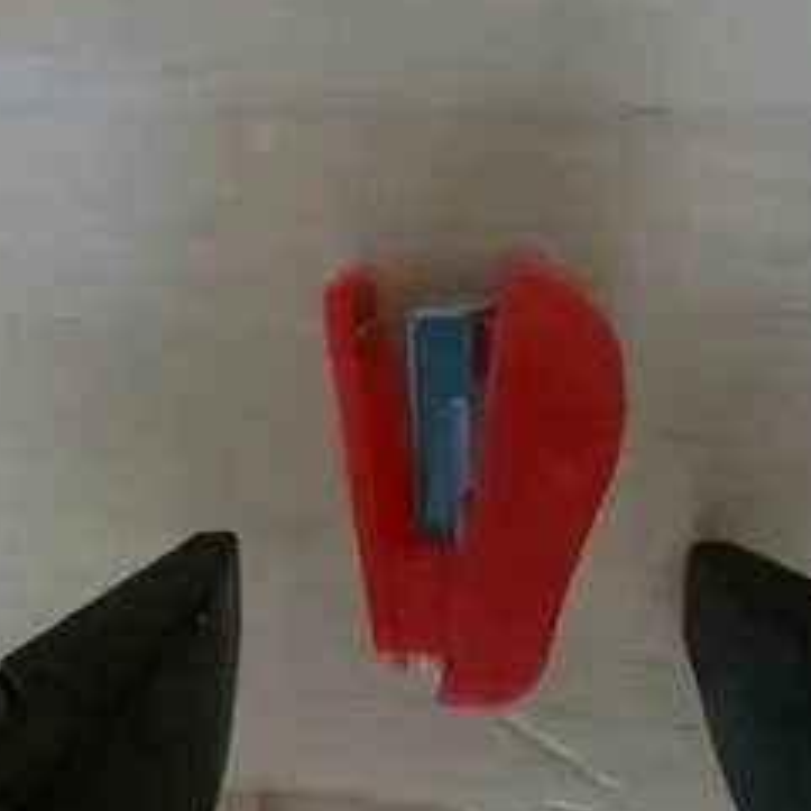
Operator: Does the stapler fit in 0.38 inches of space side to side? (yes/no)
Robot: No.
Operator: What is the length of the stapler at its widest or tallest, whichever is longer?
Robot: Roughly 1.5 inches.
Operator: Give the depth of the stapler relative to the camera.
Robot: Roughly 3.7 inches.
